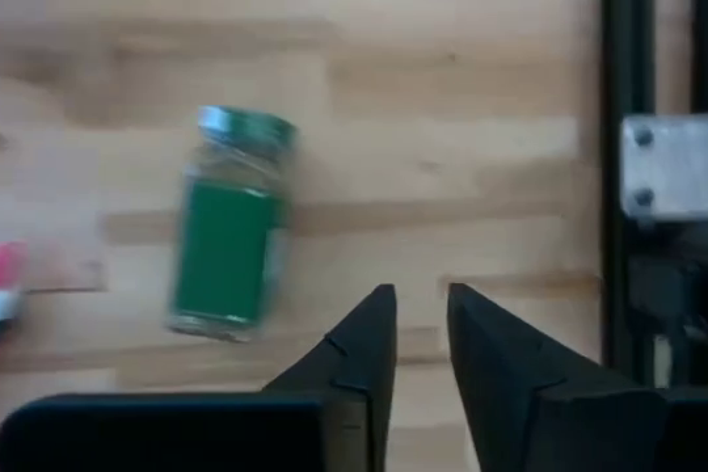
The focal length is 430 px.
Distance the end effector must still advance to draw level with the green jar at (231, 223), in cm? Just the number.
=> 9.0
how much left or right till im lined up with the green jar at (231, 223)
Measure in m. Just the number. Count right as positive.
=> -0.083
